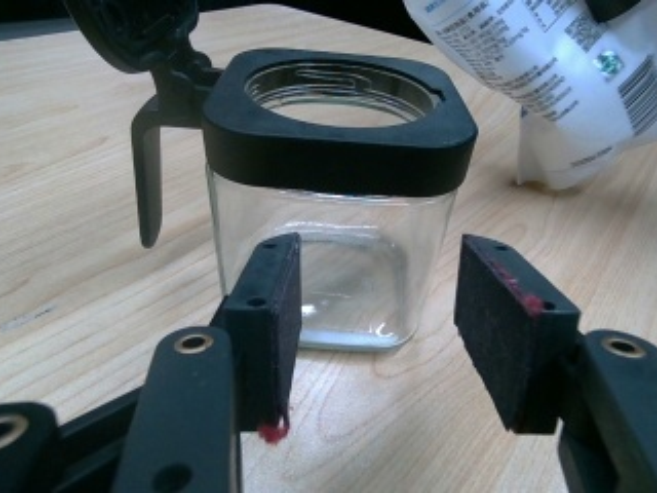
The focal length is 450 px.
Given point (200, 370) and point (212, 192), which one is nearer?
point (200, 370)

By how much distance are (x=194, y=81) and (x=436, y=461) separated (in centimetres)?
13.0

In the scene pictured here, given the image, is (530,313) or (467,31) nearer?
(530,313)

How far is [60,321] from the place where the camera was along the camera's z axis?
0.162 m

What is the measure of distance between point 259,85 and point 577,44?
150 mm

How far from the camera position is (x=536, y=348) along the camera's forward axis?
7.0 centimetres

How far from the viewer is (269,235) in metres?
0.127

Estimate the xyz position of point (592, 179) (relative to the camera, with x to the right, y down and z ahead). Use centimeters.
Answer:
(16.4, -4.1, 27.2)

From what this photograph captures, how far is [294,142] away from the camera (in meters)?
0.106

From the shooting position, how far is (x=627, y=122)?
211 mm

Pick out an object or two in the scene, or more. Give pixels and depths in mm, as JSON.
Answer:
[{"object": "jar", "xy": [343, 206], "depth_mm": 119}]

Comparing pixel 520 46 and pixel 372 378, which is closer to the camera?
pixel 372 378

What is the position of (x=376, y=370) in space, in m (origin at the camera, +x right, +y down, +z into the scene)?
(0.017, 0.043, 0.153)

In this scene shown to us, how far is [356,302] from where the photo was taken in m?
0.142

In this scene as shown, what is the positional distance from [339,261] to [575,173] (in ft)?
0.537

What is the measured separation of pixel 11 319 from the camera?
0.162 meters

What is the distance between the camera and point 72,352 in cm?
15.2

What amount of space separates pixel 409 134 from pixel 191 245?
12.4cm
